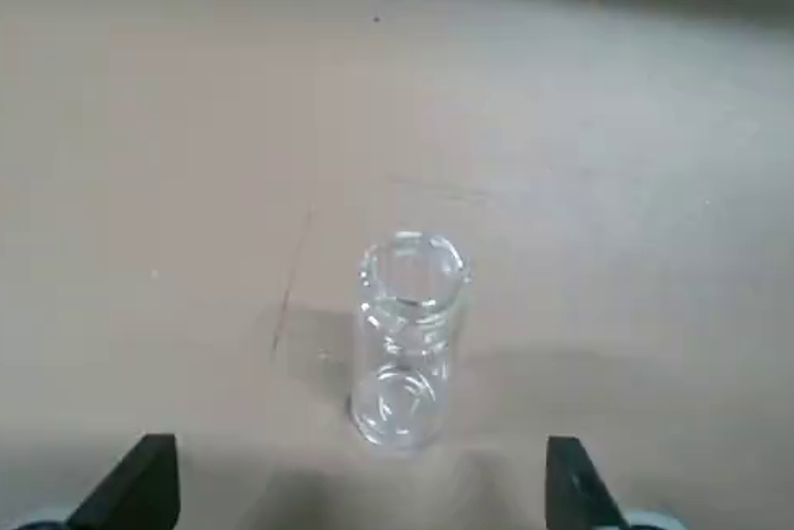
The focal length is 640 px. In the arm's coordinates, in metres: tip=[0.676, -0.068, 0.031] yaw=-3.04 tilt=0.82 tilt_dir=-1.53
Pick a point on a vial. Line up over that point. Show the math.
Vial: at (416, 276)
Going straight down, the gripper lands at: (365, 486)
Error right in the image ≈ 0.012 m
Error up in the image ≈ 0.043 m
Image right, in the arm's axes = (cos(yaw), sin(yaw)) = (cos(-3.04), sin(-3.04)) = (-0.995, -0.101)
Image up, in the arm's axes = (-sin(yaw), cos(yaw)) = (0.101, -0.995)
Move = error right × image right + error up × image up = 0.012 × (-0.995, -0.101) + 0.043 × (0.101, -0.995) = (-0.008, -0.044) m
Goal = tip + move = (0.676, -0.068) + (-0.008, -0.044) = (0.668, -0.112) m
Distance to move = √((-0.008)² + (-0.044)²) = 0.045 m
Lined up to begin with (within 0.02 m)? 0.045 ≥ 0.02, so no
